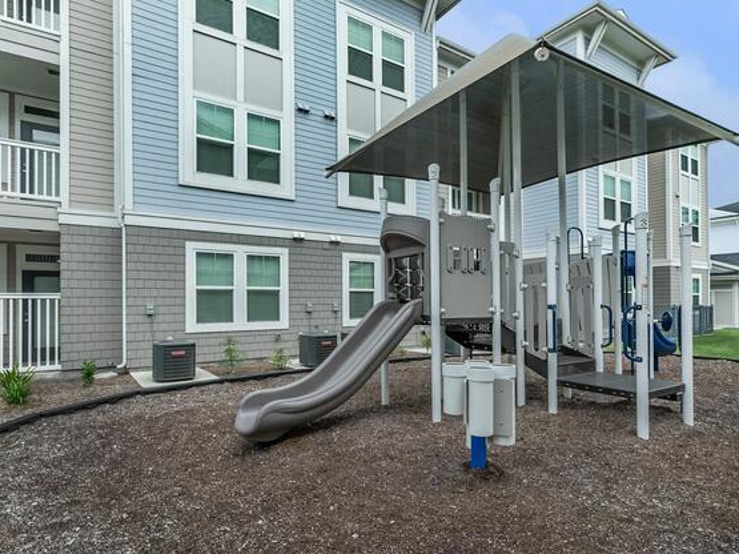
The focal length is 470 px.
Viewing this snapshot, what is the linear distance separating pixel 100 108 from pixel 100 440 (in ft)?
22.9

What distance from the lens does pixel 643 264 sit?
4455mm

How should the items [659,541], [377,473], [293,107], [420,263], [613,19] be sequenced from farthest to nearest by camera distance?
[613,19] > [293,107] > [420,263] > [377,473] > [659,541]

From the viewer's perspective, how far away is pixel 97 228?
8585 millimetres

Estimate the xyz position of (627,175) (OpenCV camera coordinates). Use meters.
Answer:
(9.36, -3.69, 17.33)

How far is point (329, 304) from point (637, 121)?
692cm

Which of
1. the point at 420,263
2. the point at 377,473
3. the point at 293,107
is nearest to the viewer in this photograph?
the point at 377,473

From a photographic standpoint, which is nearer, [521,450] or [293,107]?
[521,450]

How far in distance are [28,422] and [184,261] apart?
4.21m

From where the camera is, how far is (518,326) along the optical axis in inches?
199

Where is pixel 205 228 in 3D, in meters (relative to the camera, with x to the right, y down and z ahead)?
(-3.18, -0.94, 9.16)

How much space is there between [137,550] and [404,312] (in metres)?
3.09

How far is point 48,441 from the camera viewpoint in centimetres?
459

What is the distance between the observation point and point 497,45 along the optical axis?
4.59 m

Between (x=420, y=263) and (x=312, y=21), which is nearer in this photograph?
(x=420, y=263)

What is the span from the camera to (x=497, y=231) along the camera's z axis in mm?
5065

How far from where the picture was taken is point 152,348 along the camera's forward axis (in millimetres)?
8194

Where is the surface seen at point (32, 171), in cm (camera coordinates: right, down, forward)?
(-660, -207, 921)

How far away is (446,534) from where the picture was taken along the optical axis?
105 inches

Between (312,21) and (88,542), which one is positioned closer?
(88,542)

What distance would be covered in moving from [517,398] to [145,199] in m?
7.16

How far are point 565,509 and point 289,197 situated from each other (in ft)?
27.6

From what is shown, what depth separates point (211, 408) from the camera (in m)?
5.69
